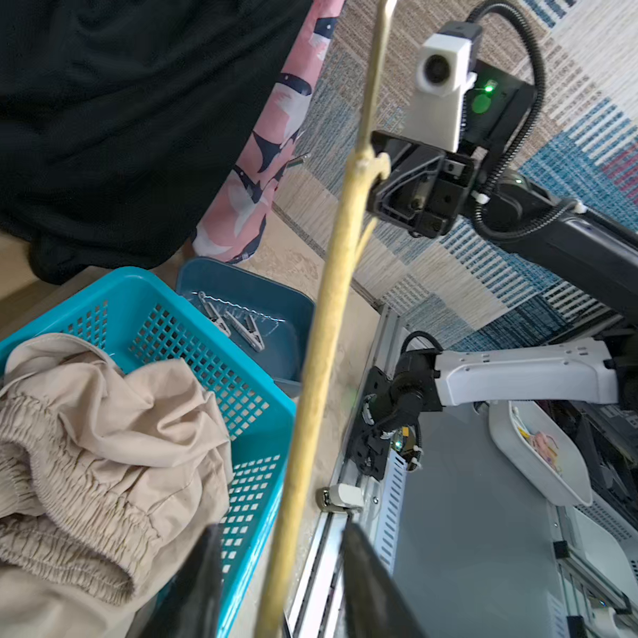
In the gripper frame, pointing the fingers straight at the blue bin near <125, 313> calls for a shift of 7 inches left and 3 inches down.
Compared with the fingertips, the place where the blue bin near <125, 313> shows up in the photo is higher.
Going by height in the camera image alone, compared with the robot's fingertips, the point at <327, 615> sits lower.
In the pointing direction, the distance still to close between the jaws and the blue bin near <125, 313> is 11 inches.
